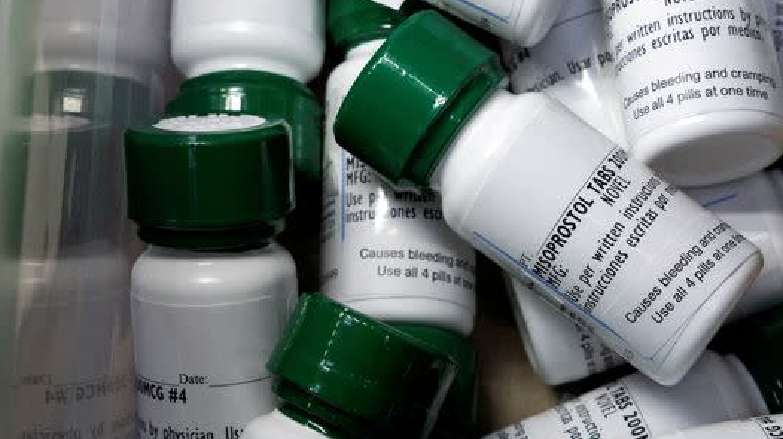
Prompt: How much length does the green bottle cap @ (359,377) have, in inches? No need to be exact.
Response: roughly 1 in

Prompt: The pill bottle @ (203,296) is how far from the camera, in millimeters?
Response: roughly 307 mm

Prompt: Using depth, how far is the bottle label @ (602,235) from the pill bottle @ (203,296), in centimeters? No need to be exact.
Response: roughly 7 cm

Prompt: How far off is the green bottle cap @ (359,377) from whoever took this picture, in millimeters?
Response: roughly 295 mm

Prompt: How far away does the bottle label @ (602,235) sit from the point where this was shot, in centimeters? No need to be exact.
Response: roughly 30 cm

